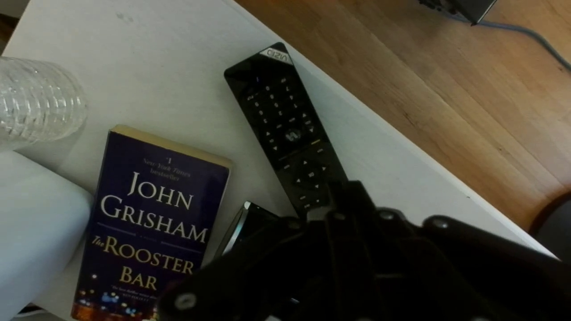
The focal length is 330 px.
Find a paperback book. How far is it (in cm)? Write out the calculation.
Position in the image: (152, 213)
Opposite edges: (89, 220), (206, 247)
Size in pixels = √((206 - 89)² + (247 - 220)²) = 120 px
Actual size ≈ 10.5 cm
Distance = focal length · actual size / size in pixels = 330 · 10.5 / 120 = 28.9 cm
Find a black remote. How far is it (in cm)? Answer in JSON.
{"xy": [288, 129], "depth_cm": 27.3}
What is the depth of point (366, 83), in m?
0.933
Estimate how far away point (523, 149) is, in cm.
97.6
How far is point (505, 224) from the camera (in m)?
0.331
